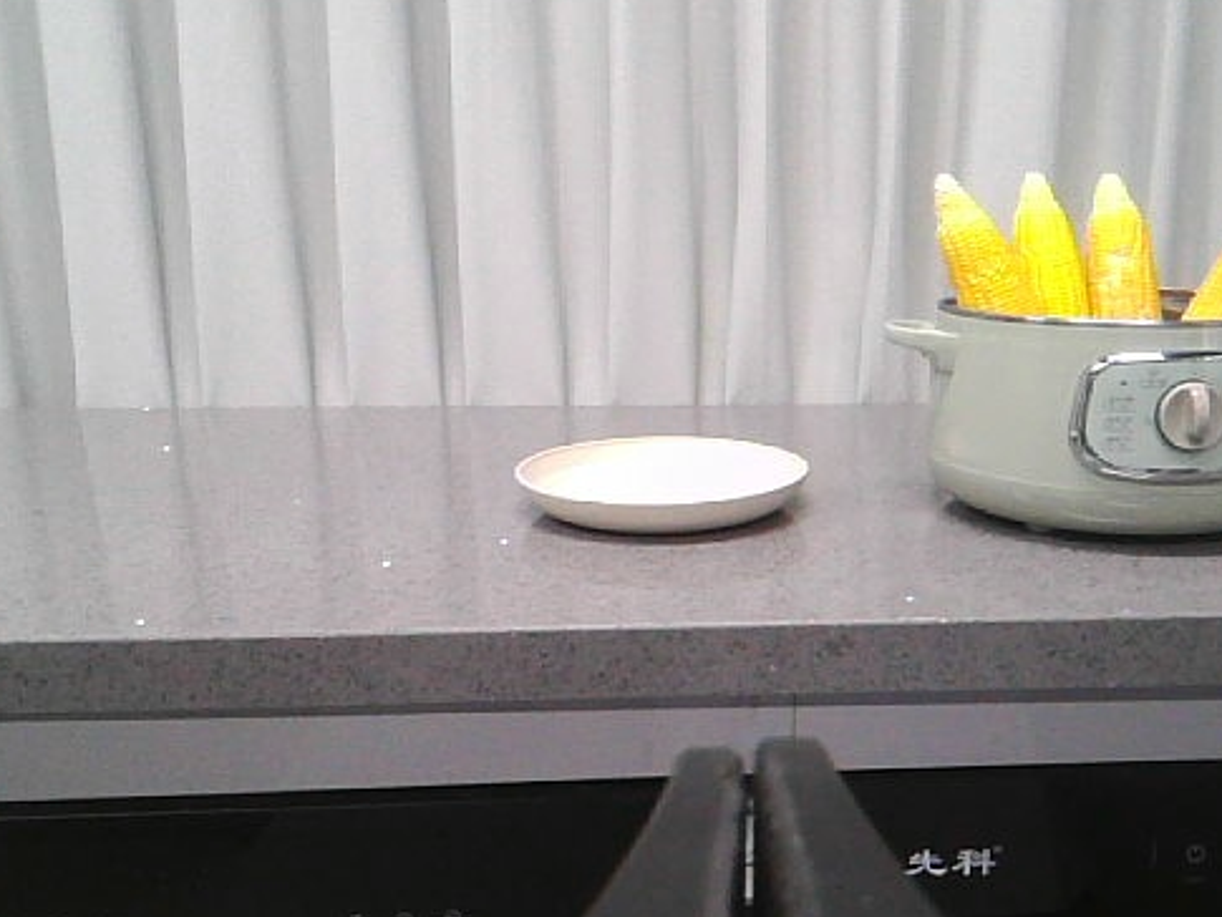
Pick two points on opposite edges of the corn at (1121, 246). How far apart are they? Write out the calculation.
True span: about 4.5 cm
Edges: (1084, 250), (1151, 244)
Apparent span = sqrt((1151 - 1084)^2 + (250 - 244)^2) = 67 px
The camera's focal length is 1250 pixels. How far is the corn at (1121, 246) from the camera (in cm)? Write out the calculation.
Depth = focal length * true span / apparent span = 1250 * 4.5 / 67 = 84.0 cm
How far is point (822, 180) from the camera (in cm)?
118.5
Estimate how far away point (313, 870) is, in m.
0.646
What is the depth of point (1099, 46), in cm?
117.2
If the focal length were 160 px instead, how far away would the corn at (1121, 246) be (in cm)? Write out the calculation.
Depth = focal length * true span / apparent span = 160 * 4.5 / 67 = 10.7 cm
